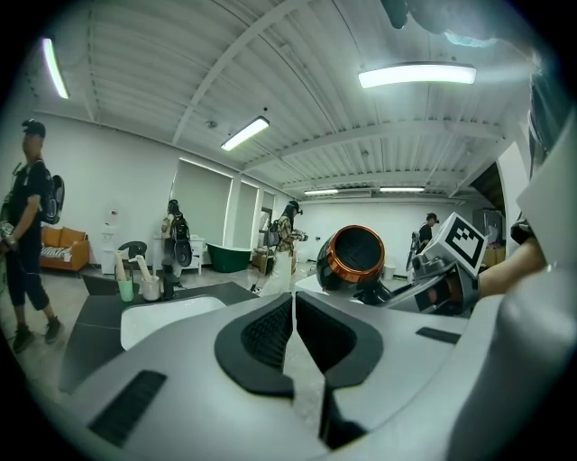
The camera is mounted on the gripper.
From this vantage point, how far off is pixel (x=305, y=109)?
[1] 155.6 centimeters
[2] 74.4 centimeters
1
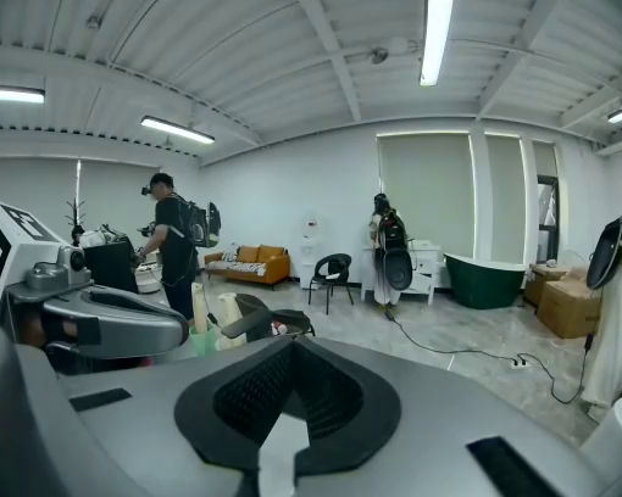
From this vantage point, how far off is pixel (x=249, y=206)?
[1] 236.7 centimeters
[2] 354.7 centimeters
2
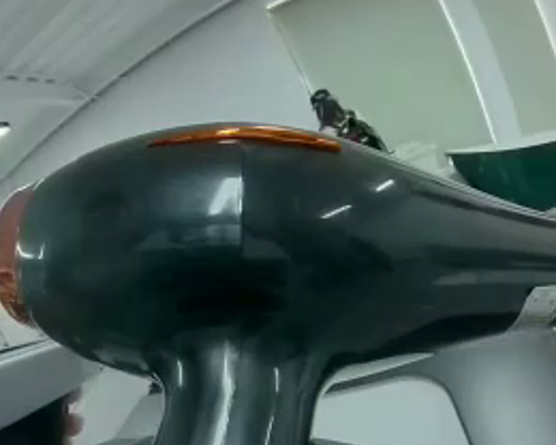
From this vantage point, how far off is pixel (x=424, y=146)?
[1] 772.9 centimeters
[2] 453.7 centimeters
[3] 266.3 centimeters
3
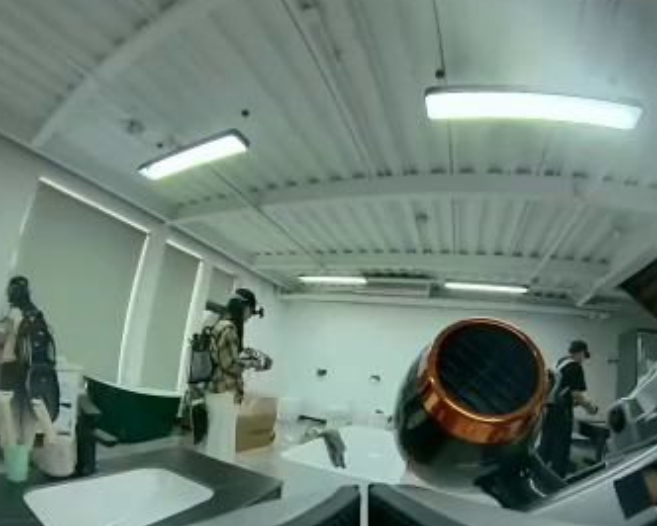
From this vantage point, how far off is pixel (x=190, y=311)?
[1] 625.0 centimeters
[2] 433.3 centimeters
2
